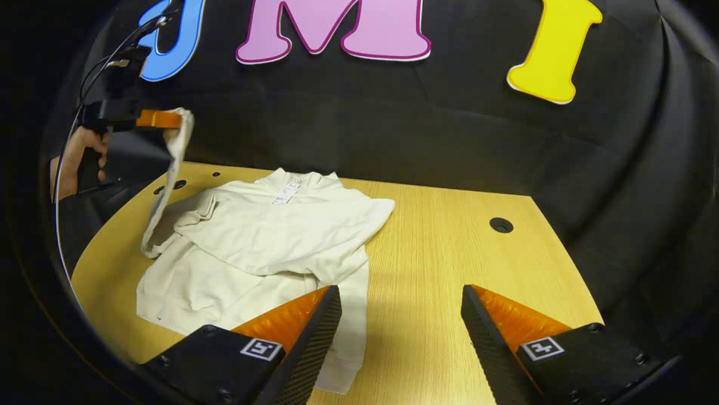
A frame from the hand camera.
Depth ordering question: point (603, 219) in front of point (476, 305) relative to the camera?
No
point (276, 138) or point (384, 346) nearer to camera
Point (384, 346)
What depth would a depth sensor at the camera report for point (449, 293)?
About 33.6 centimetres
nearer the camera? point (457, 244) or point (403, 286)
Point (403, 286)
